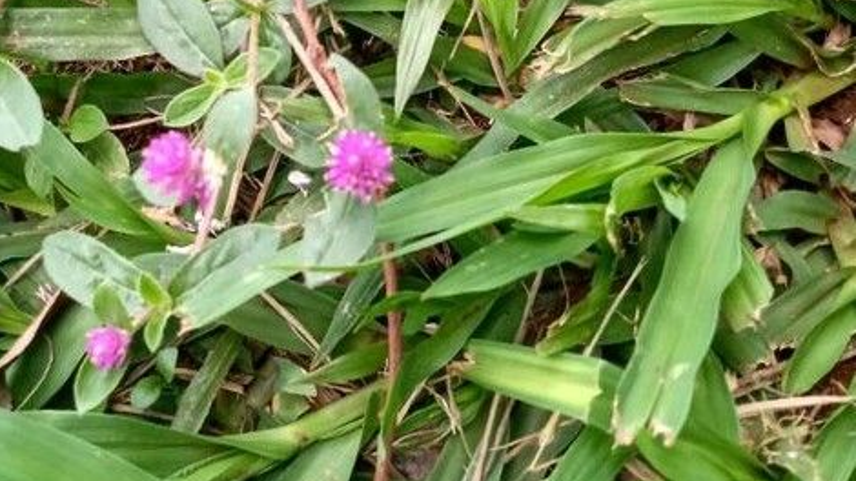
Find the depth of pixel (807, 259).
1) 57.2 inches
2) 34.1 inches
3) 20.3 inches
3)
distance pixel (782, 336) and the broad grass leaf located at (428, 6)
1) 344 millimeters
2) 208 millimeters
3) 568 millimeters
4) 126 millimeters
4)
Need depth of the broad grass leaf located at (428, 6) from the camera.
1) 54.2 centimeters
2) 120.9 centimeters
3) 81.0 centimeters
1)
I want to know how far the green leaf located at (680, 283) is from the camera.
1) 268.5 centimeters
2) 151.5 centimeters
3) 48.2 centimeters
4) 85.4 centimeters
3)
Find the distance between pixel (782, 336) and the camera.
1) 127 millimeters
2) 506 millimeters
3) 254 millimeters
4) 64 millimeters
2)
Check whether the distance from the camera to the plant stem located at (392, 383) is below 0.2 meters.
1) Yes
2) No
2)
